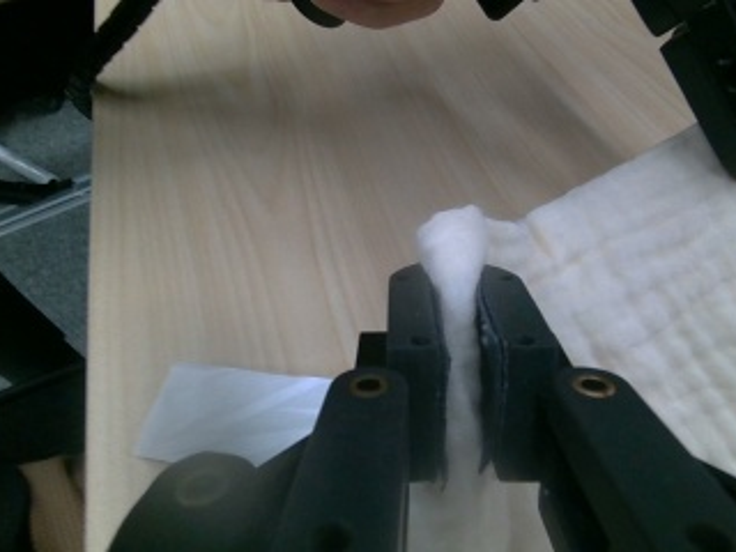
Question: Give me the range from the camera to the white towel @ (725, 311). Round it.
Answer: 0.10 m

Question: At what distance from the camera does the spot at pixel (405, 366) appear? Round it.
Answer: 0.08 m

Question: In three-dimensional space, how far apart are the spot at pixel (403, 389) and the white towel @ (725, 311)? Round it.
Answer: 0.08 m

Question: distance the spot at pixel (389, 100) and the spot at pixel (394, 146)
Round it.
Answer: 0.03 m

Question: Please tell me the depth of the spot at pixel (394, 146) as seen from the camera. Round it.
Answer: 0.19 m

